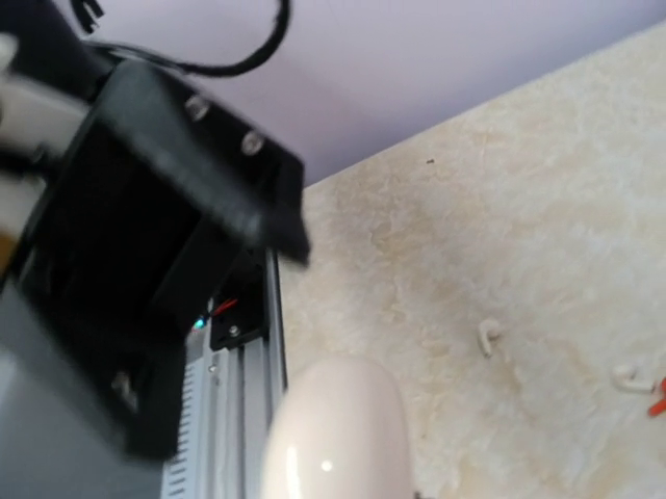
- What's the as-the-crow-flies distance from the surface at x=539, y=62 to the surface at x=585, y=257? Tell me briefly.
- approx 44.5 cm
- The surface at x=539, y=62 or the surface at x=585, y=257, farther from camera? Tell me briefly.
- Farther: the surface at x=539, y=62
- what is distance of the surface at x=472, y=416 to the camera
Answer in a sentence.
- The camera is 37.7 cm from the surface at x=472, y=416.
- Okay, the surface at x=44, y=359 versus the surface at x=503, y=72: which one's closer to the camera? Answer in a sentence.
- The surface at x=44, y=359 is in front.
